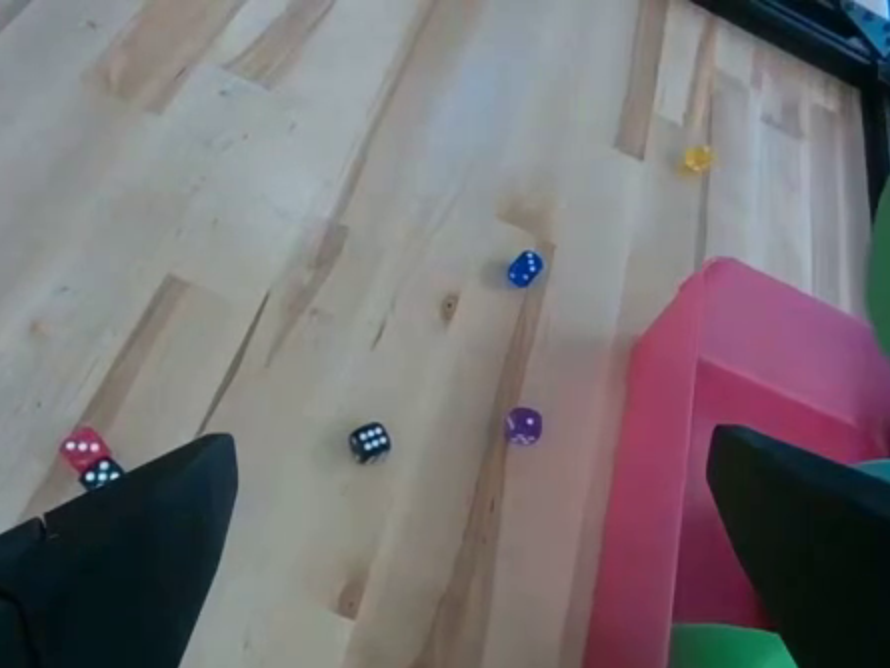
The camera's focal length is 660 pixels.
Prompt: Would the gripper still be short of the red die at (85, 449) after advancing 20 cm in the direction it points? (Y/N)
Response: N

Prompt: How big is the gap between the gripper tips and the pink tray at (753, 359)?
Response: around 29.8 cm

Prompt: the depth at the black die at (371, 439)?
Response: around 27.7 cm

Prompt: Tell me if the tool tip is pointed at the black die at (371, 439) with no more than 4 cm of miss. (Y/N)
Response: N

Prompt: What is the current distance between the fingertips and the purple die at (521, 419)?
Response: around 19.9 cm

Prompt: Tell me the sideways offset of the red die at (85, 449) relative to the end effector.
Response: 14.0 cm left

